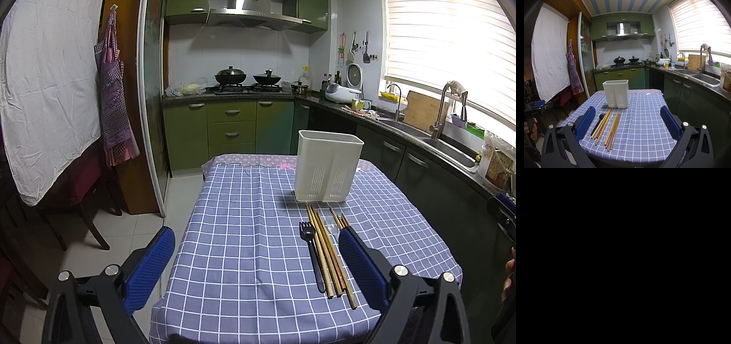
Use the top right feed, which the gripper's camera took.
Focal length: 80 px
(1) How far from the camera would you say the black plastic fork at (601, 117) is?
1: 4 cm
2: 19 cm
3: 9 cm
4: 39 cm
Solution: 4
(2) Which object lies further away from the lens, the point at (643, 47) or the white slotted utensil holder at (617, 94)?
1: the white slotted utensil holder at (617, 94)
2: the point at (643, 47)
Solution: 2
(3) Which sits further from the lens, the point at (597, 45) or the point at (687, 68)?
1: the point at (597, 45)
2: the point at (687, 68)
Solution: 1
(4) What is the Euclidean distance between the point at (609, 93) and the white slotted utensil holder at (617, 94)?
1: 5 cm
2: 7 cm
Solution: 1
